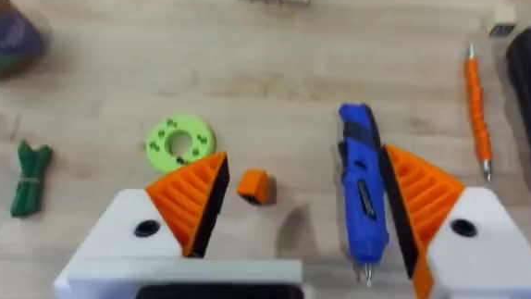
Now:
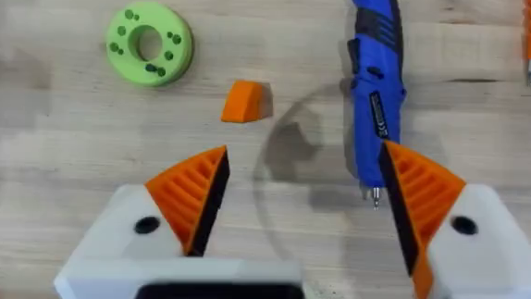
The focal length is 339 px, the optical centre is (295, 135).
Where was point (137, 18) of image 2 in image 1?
[175, 124]
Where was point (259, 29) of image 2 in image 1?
[269, 136]
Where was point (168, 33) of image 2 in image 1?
[198, 135]
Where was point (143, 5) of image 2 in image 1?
[182, 116]
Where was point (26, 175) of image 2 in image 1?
[45, 256]
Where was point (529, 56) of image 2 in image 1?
[482, 157]
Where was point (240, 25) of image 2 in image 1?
[255, 133]
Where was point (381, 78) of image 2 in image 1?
[365, 169]
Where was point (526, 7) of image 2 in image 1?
[472, 124]
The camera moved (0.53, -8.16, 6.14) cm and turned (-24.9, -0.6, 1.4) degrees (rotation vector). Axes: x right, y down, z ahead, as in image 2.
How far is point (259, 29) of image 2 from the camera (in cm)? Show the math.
Match in image 1: (269, 136)
Lens distortion: small
Corrected for the turn = (269, 136) rotated by (24.9, 0.6, -1.4) degrees = (268, -20)
Shift in y = -20 - 29 = -49 px
Pixels from centre = -20 - 135 = -155 px
Depth = (focal length * move down - pixels from centre * move ahead) / shift = (339 * (-8.16) - (-155) * 6.14) / (-49) = (-2766.24 - (-951.7)) / (-49) = -1814.54 / (-49) = 37.0 cm
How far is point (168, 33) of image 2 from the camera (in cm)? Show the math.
Match in image 1: (198, 135)
Lens distortion: small
Corrected for the turn = (198, 135) rotated by (24.9, 0.6, -1.4) degrees = (190, -19)
Shift in y = -19 - 33 = -52 px
Pixels from centre = -19 - 135 = -154 px
Depth = (focal length * move down - pixels from centre * move ahead) / shift = (339 * (-8.16) - (-154) * 6.14) / (-52) = (-2766.24 - (-945.56)) / (-52) = -1820.68 / (-52) = 35.0 cm
